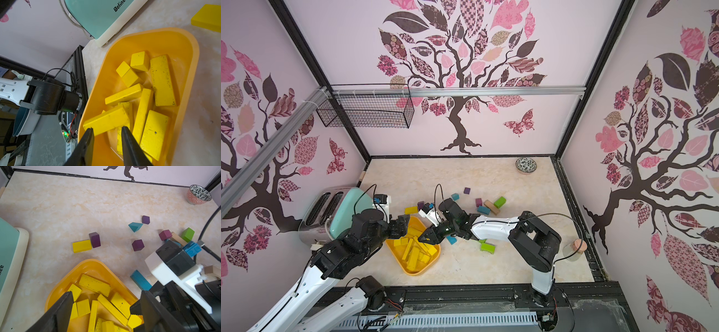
Measured from the fingertips, the purple block at [95, 239] is 258mm away.
